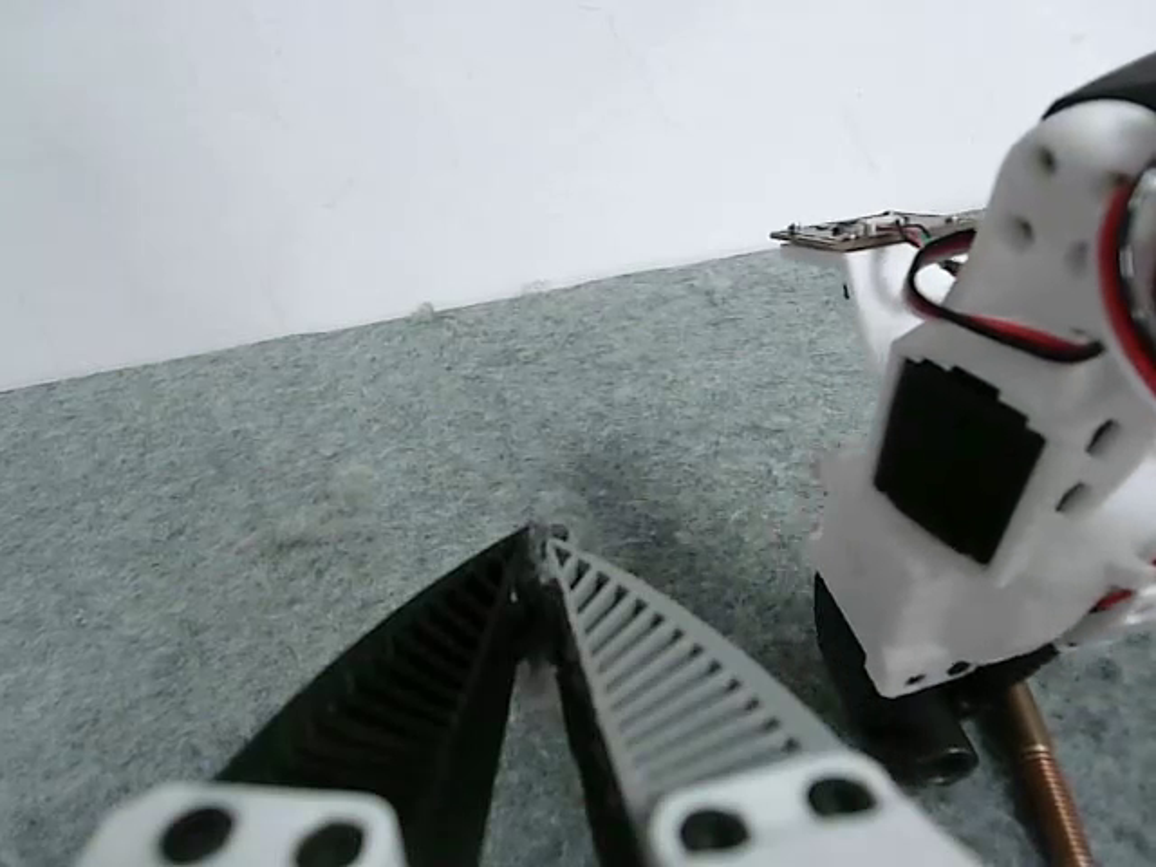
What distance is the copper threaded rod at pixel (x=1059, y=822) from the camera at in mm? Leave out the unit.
196
